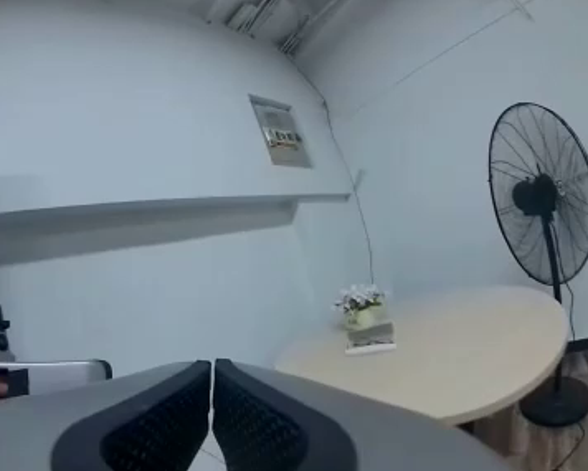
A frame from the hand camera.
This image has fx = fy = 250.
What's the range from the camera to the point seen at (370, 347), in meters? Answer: Estimated at 0.80 m.
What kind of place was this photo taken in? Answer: It was taken indoors, in a room with plain pale walls.
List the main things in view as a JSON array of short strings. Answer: ["pedestal fan", "round table", "potted flowers", "framed picture", "gripper jaws", "wall cable"]
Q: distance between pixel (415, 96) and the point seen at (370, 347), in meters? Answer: About 1.83 m, straight-line.
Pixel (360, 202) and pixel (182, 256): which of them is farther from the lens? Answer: pixel (360, 202)
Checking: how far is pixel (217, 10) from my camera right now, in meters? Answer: Close to 1.52 m.
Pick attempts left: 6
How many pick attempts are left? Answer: There are 6 pick attempts left.
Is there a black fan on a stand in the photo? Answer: Yes, there is.
